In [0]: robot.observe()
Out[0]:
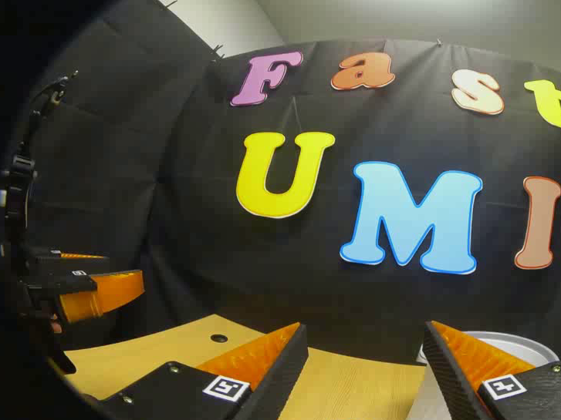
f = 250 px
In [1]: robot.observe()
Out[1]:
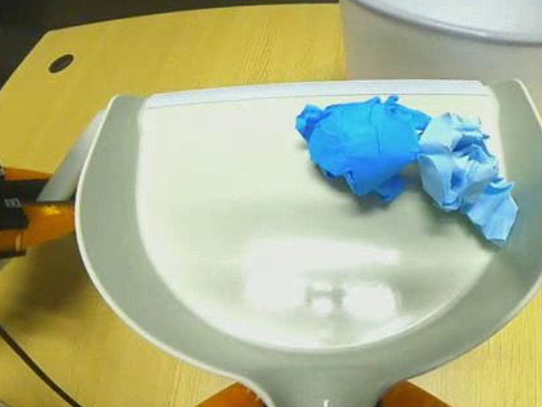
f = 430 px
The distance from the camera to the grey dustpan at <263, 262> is 17.2 cm.
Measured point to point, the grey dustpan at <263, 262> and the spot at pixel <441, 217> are 7.6 cm apart.
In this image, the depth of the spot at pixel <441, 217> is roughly 16.7 cm.
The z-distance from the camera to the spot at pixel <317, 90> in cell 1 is 19.3 cm.
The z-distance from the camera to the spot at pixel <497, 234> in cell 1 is 15.2 cm.
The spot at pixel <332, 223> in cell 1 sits 17.5 cm from the camera.
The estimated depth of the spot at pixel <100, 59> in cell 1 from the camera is 65.8 cm.
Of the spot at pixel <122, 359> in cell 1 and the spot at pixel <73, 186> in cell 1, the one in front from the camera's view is the spot at pixel <73, 186> in cell 1.
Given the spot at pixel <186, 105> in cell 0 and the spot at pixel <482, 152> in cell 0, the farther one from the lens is the spot at pixel <186, 105> in cell 0.
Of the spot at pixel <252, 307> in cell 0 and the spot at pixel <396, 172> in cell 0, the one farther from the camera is the spot at pixel <252, 307> in cell 0.
